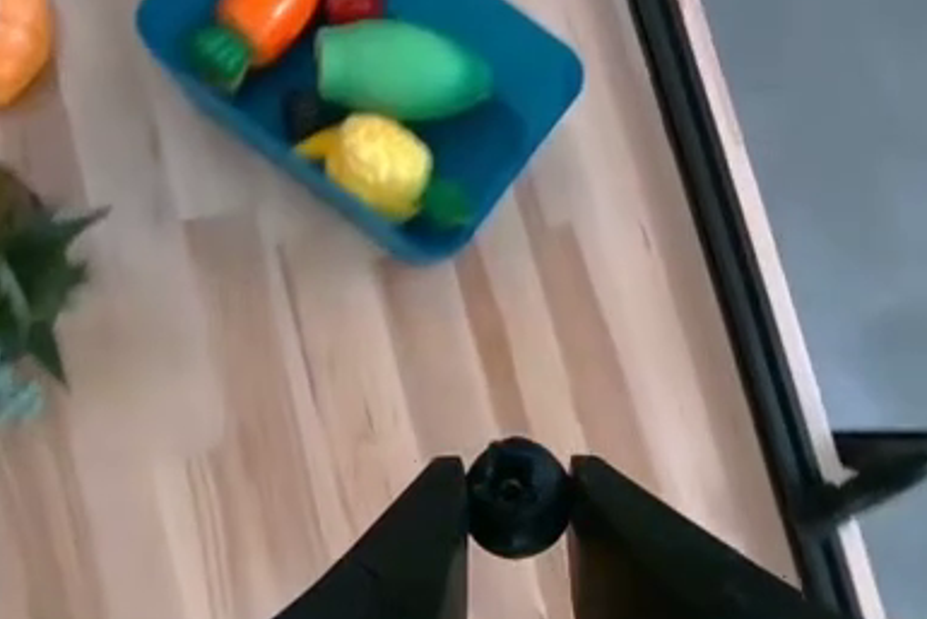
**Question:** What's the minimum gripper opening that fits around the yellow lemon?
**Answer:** 5.7 cm

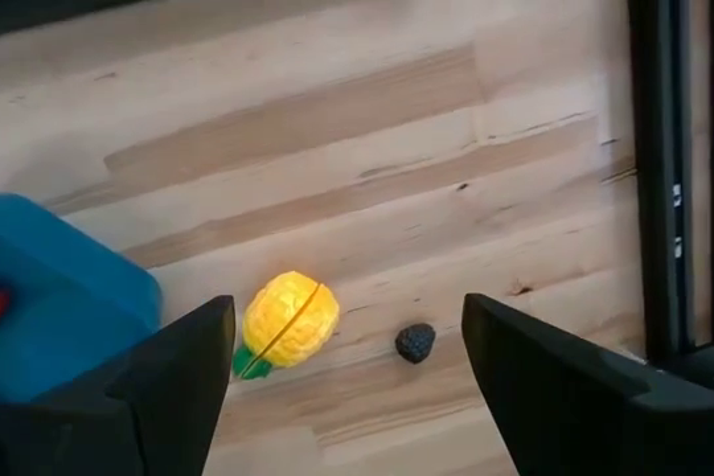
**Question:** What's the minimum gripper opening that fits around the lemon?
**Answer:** 4.6 cm

